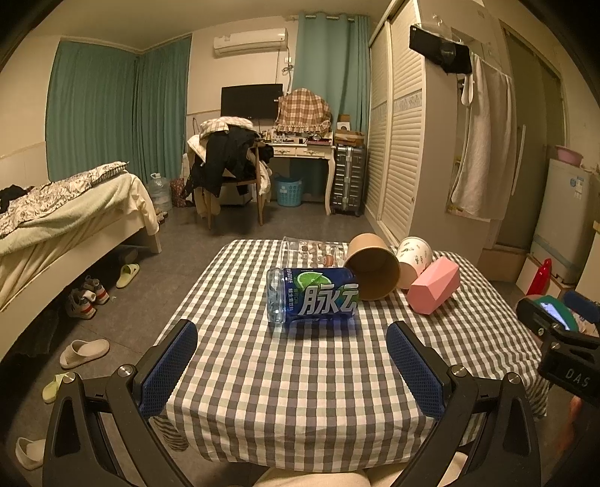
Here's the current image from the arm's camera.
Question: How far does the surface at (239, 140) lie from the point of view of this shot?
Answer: 139.1 centimeters

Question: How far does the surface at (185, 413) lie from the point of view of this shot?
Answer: 17.4 centimeters

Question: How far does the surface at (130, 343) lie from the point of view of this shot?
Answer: 78.1 centimeters

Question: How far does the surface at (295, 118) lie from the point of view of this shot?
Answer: 215.6 centimeters

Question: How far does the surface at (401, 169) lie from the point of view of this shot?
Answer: 139.1 centimeters

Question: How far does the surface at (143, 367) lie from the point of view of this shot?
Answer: 6.7 centimeters

